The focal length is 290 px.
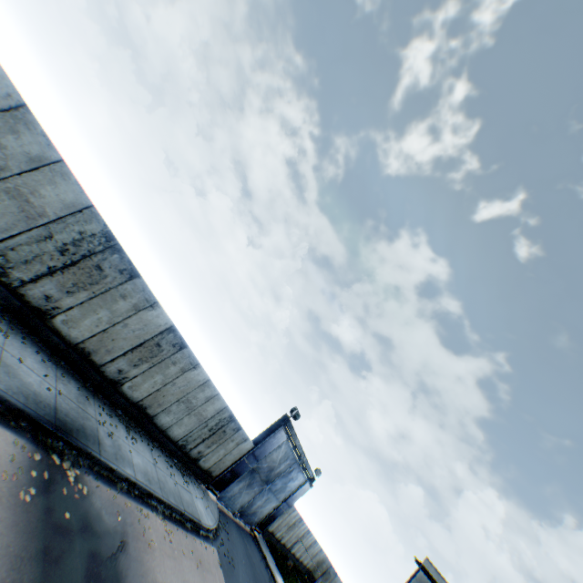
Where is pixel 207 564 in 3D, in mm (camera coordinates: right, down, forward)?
(-3369, 10910, 11656)

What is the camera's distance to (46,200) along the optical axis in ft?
24.7

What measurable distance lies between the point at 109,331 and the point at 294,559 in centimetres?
3848

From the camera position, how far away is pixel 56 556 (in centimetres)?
552

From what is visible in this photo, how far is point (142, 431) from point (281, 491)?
50.6 feet

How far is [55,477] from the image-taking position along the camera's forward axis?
21.7ft

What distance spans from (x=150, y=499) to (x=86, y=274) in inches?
317

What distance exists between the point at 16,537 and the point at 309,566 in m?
47.0

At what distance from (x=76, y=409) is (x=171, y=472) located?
6.54m

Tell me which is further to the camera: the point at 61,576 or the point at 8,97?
the point at 8,97

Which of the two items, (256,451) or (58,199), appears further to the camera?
(256,451)

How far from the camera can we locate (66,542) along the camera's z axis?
589 centimetres

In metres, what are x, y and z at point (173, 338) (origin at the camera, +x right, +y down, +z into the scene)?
(-4.63, 1.84, 11.45)

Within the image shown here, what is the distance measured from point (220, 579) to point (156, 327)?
35.6 feet

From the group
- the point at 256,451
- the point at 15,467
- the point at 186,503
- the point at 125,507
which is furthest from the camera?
the point at 256,451

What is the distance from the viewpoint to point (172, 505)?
1123 centimetres

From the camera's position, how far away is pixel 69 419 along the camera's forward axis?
26.4 feet

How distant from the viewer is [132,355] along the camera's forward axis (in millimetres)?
10805

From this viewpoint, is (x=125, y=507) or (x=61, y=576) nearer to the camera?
(x=61, y=576)

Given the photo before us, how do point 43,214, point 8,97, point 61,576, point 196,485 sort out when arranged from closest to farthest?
point 61,576 → point 8,97 → point 43,214 → point 196,485

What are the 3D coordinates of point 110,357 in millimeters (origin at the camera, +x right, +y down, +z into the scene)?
(-6426, 2347, 10359)

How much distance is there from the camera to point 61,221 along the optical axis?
789 centimetres

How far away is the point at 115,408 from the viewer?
11.2 meters
